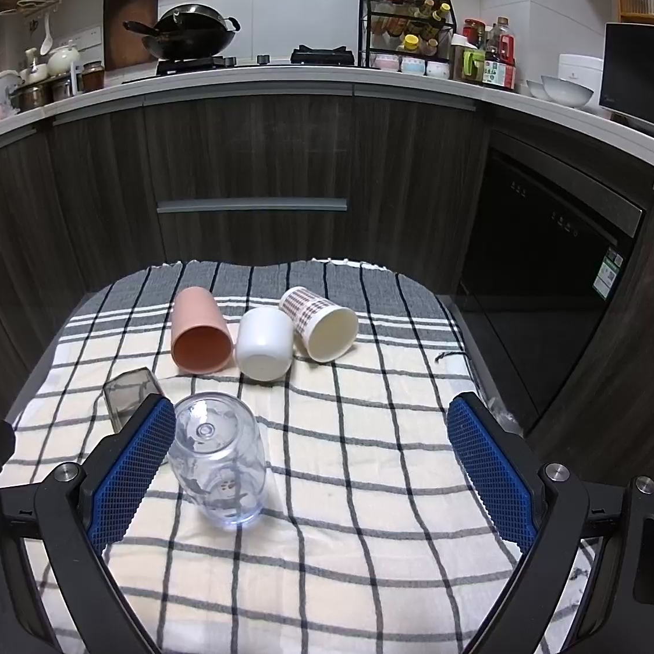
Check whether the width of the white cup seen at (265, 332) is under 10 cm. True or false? True.
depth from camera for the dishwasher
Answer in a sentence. The dishwasher sits about 63.0 cm away.
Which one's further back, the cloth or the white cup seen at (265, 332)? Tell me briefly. The white cup, I'd say.
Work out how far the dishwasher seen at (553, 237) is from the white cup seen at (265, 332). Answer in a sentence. It's about 63.6 cm.
